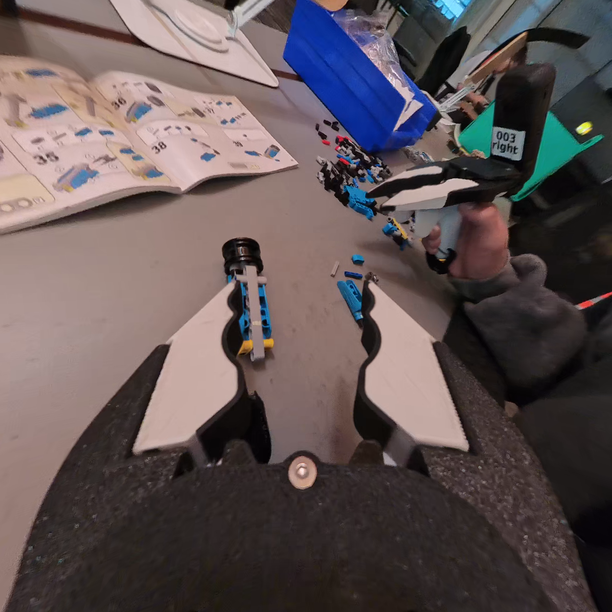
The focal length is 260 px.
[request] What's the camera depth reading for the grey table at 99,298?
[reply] about 157 mm
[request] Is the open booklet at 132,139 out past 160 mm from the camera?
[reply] yes
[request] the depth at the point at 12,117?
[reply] about 169 mm
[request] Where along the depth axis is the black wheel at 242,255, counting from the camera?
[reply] about 194 mm
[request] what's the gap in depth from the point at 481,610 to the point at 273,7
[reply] about 2726 mm
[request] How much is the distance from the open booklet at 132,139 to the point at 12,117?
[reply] about 70 mm
